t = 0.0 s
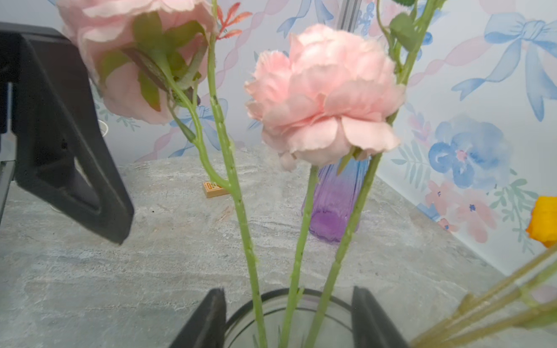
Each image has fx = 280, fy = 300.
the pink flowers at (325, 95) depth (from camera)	112 mm
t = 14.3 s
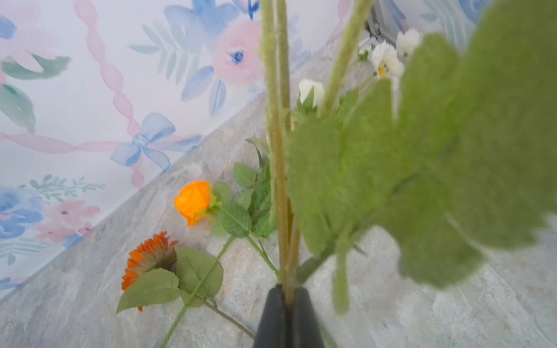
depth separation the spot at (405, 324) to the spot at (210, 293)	139 mm
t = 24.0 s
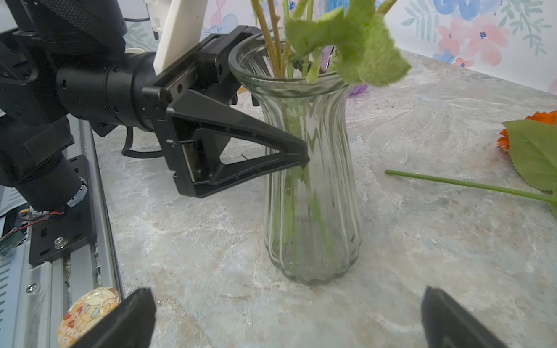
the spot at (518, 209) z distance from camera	325 mm
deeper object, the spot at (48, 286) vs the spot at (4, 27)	the spot at (48, 286)
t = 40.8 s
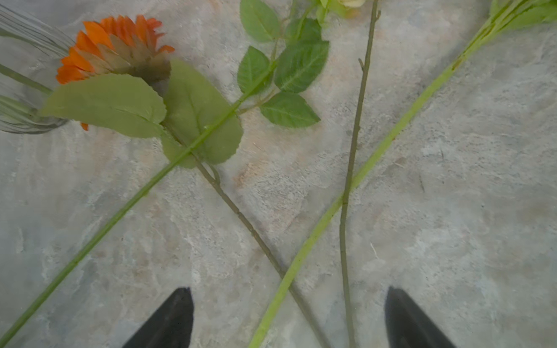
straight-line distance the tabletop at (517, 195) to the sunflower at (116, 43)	335 mm
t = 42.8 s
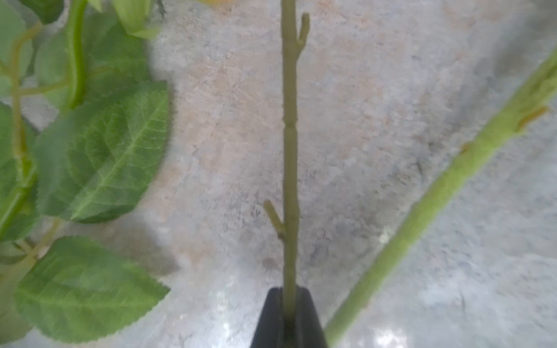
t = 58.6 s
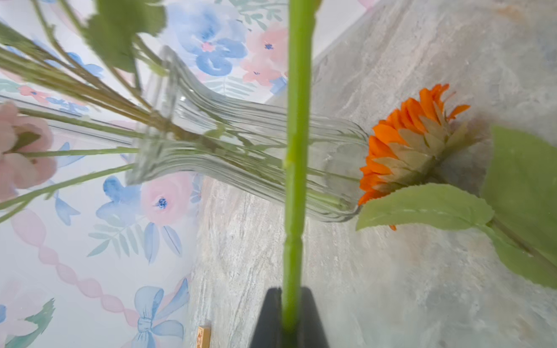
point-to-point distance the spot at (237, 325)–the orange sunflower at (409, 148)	404 mm
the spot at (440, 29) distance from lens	253 mm
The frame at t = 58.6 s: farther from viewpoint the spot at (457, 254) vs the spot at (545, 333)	the spot at (457, 254)
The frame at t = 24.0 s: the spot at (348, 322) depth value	272 mm
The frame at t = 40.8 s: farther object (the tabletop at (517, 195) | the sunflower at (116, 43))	the sunflower
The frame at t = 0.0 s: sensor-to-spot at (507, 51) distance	471 mm
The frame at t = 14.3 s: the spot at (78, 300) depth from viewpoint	598 mm
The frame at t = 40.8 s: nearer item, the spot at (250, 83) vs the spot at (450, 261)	the spot at (450, 261)
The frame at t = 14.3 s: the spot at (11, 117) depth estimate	475 mm
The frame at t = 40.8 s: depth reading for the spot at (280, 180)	243 mm
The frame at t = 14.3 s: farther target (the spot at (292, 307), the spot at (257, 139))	the spot at (257, 139)
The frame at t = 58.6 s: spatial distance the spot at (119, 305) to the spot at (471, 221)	720 mm
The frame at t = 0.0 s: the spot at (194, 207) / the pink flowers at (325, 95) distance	463 mm
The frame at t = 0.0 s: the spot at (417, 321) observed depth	418 mm
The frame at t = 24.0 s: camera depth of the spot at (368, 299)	283 mm
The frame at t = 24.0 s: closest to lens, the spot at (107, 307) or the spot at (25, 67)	the spot at (25, 67)
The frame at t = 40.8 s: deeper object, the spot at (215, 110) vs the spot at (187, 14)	the spot at (187, 14)
